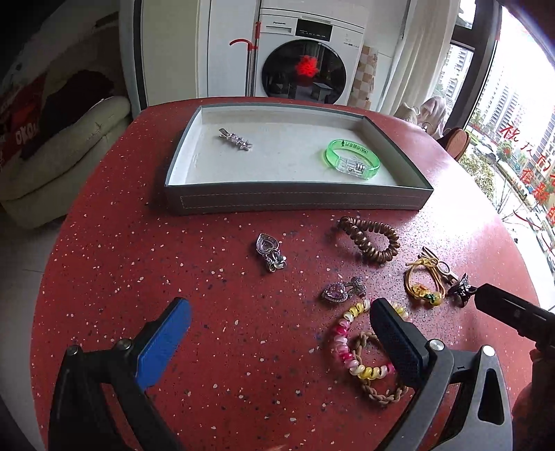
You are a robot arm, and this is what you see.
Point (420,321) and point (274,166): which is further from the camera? Point (274,166).
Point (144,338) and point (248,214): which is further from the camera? Point (248,214).
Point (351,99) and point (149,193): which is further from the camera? Point (351,99).
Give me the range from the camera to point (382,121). About 42.7 centimetres.
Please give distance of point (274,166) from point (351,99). About 130.8 centimetres.
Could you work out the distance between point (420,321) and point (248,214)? About 18.3 centimetres.
